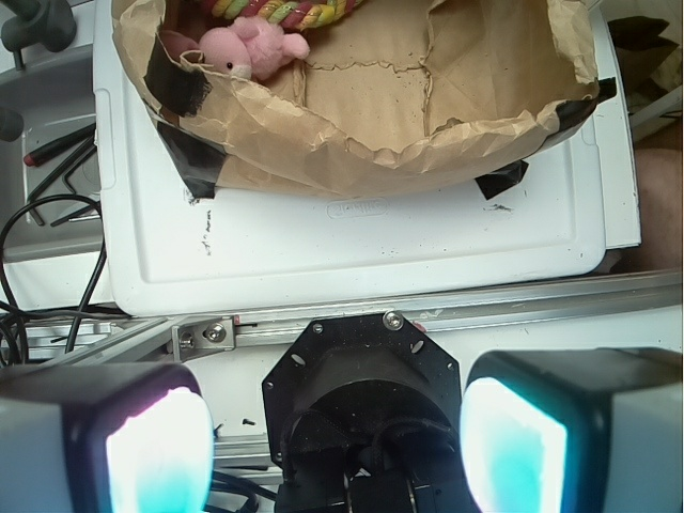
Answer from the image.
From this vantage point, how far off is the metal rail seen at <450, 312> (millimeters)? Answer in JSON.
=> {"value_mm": 280}
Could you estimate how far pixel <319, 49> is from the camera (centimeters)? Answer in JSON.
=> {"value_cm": 28.2}
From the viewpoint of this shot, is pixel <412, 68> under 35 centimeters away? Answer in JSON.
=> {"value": true}
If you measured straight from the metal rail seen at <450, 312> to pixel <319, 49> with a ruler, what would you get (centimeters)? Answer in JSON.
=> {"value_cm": 23.8}
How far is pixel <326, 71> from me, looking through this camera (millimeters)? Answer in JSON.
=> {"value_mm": 283}
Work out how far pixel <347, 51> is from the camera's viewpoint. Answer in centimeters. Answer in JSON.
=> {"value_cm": 28.2}
